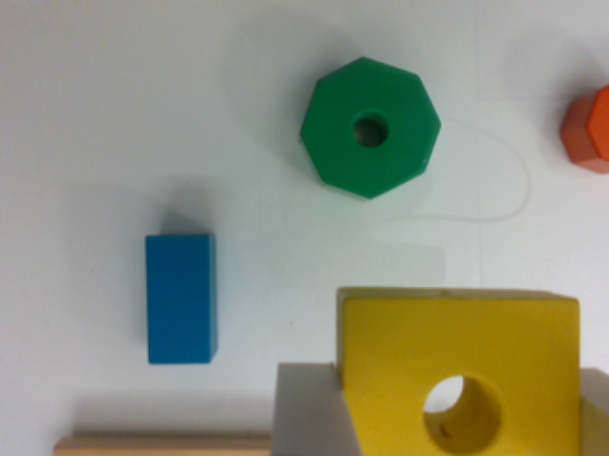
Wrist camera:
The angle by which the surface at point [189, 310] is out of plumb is 88°.
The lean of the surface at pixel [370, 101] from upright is 89°.
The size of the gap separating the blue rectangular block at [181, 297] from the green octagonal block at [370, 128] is 0.06 m.
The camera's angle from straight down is 2°.
